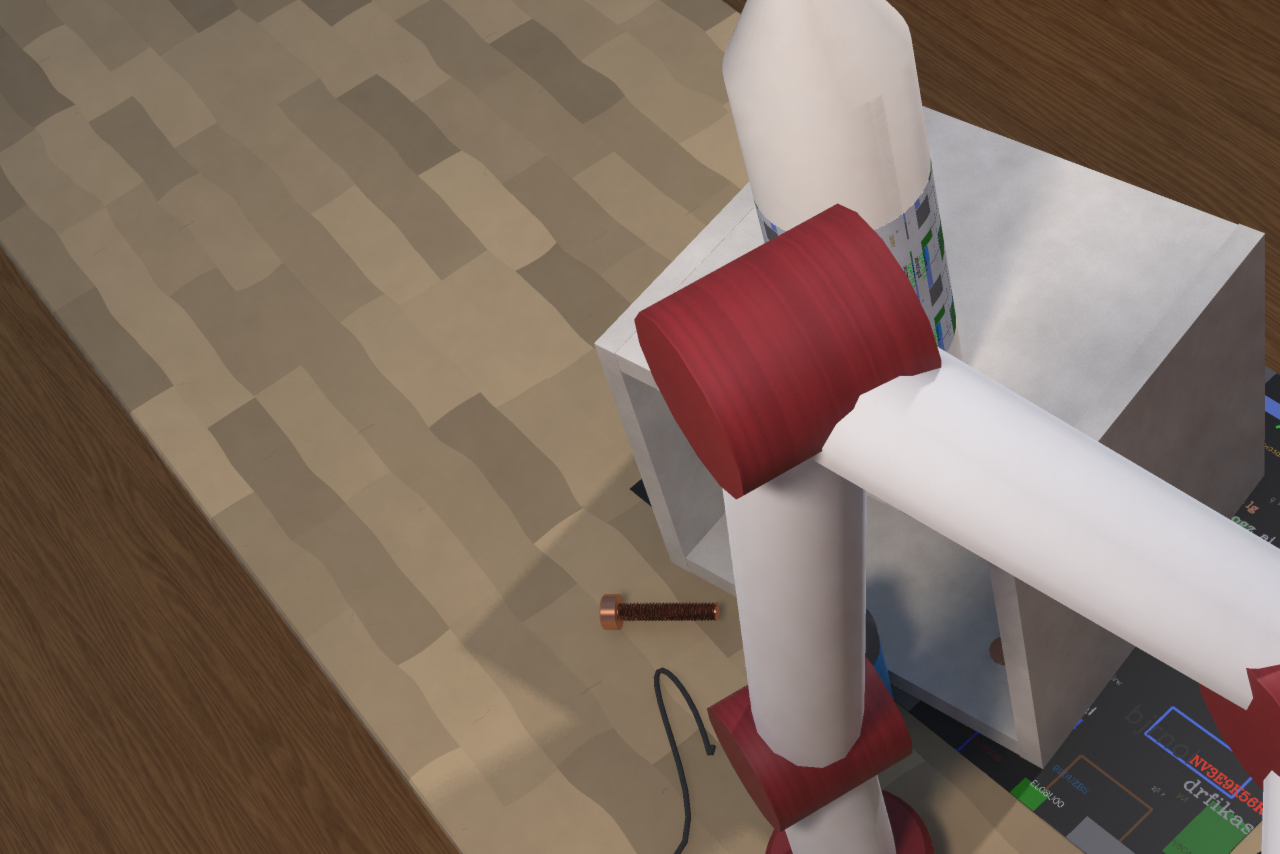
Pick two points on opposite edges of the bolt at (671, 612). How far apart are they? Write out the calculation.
Actual size: about 7.6 cm
Endpoints: (599, 612), (719, 612)
Size in pixels = 719 - 599 = 120 px
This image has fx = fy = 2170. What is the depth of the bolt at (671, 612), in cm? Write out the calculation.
Depth = focal length * actual size / size in pixels = 2170 * 7.6 / 120 = 137.4 cm
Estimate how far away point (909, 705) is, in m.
1.291
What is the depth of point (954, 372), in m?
0.725
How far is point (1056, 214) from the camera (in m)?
1.221
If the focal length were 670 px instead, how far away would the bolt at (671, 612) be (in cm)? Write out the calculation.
Depth = focal length * actual size / size in pixels = 670 * 7.6 / 120 = 42.4 cm
